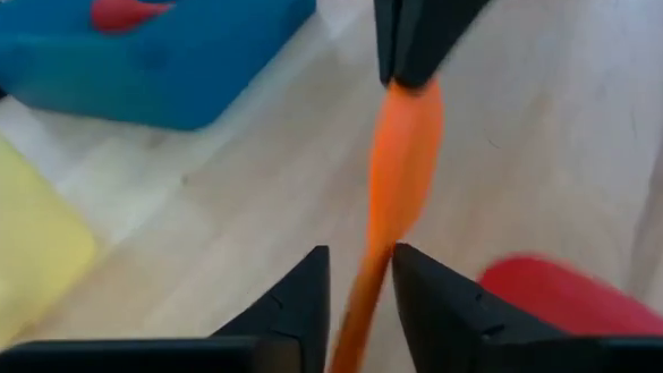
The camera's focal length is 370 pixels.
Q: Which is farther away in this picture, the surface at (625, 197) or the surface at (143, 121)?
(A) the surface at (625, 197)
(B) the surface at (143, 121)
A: B
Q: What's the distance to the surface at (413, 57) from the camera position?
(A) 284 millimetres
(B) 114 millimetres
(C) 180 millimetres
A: B
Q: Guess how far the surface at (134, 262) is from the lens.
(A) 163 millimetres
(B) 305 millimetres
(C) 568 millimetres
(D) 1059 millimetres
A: A
